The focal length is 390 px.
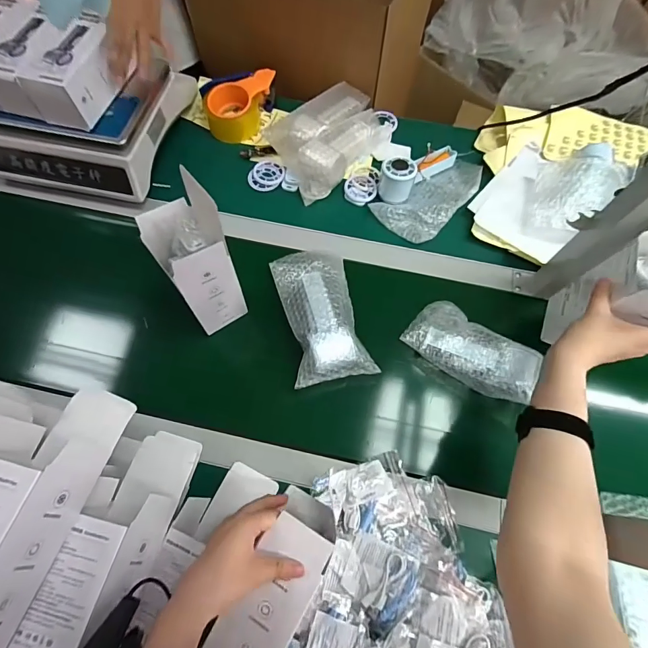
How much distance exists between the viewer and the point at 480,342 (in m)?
0.531

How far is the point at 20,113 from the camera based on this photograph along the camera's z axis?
570 millimetres

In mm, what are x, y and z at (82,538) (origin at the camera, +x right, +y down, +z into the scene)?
(-224, 199, 360)

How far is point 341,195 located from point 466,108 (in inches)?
29.94

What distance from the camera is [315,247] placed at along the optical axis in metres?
0.606

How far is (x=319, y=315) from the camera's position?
1.781 ft

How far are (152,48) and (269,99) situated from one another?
0.741ft

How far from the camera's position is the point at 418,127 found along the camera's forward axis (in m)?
0.734

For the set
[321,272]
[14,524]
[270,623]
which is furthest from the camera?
[321,272]

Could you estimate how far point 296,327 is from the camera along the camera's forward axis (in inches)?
21.85

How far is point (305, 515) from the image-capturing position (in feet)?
1.447

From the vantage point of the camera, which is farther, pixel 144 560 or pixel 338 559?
pixel 338 559

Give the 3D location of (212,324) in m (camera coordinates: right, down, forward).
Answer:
(-0.163, 0.001, 0.565)

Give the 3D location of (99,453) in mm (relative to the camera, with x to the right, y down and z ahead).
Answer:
(-217, 125, 374)

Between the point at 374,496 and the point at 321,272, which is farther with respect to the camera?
the point at 321,272

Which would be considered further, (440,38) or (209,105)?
(440,38)

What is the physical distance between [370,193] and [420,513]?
0.504 metres

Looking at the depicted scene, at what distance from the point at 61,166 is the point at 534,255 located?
2.537 feet

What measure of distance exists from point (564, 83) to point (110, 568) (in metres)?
1.686

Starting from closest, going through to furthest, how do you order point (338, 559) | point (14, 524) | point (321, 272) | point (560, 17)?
point (14, 524) → point (338, 559) → point (321, 272) → point (560, 17)

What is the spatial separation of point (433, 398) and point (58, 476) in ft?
3.423

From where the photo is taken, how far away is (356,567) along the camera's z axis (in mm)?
459

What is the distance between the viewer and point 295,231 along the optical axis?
593 mm
